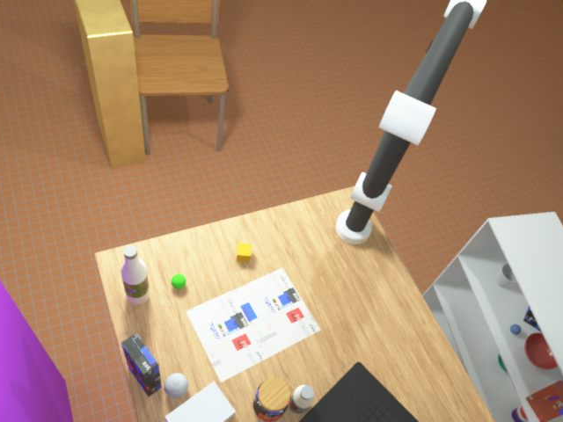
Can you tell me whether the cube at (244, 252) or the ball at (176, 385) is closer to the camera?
the ball
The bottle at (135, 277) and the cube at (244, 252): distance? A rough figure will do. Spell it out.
thirty-two centimetres
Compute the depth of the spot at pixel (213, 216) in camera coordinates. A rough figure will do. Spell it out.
two hundred sixty-six centimetres
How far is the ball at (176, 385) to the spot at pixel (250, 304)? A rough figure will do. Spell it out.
thirty centimetres
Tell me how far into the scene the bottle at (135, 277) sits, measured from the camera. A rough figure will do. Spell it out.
one hundred twenty-five centimetres
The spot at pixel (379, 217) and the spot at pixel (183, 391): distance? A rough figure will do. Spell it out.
one hundred eighty-one centimetres
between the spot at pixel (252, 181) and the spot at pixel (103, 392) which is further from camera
the spot at pixel (252, 181)
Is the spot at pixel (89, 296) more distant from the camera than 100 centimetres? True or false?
true
